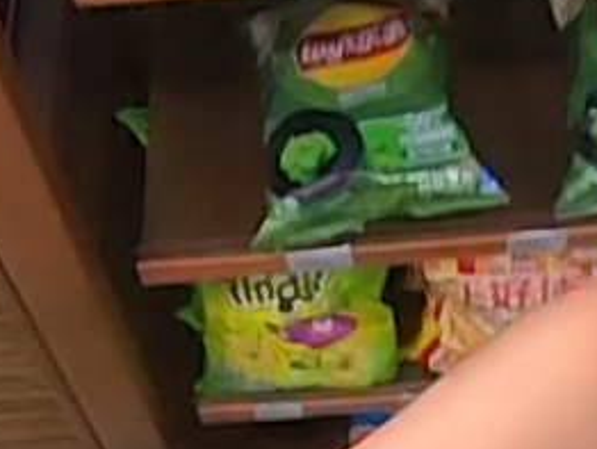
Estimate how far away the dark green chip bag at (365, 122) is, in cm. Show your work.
Edges: (265, 196), (508, 196)
Physical span ≈ 16.7 cm
Span in the image = 508 - 265 = 243 px
Focal length ≈ 1290 px
Depth = focal length * physical span / span in the image = 1290 * 16.7 / 243 = 88.7 cm
